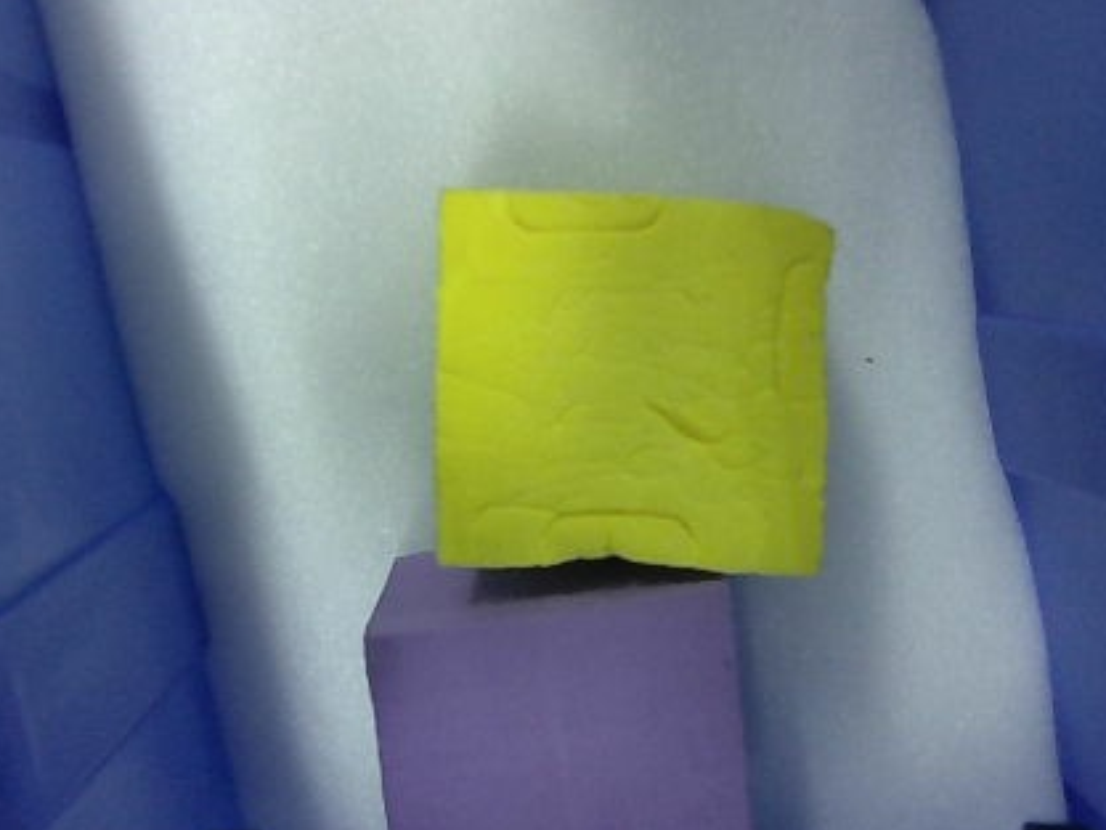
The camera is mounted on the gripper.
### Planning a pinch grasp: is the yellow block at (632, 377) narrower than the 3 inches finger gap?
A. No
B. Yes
B

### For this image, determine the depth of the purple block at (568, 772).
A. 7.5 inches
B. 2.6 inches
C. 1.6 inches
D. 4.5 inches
A

